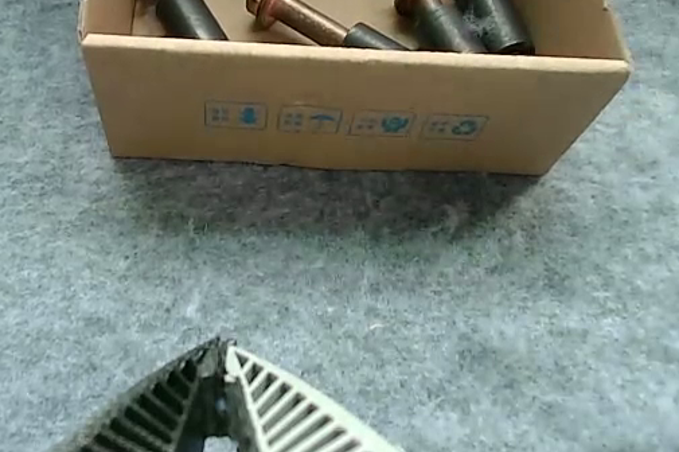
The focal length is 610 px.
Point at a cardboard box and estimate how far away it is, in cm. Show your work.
Pixel: (287, 101)
Edges: (85, 57), (628, 57)
Apparent size = 628 - 85 = 543 px
Physical size ~ 15.1 cm
Distance from the camera = focal length * physical size / apparent size = 610 * 15.1 / 543 = 17.0 cm
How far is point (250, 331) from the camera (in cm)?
18.0
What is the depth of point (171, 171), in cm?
20.4
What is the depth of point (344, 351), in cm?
17.9
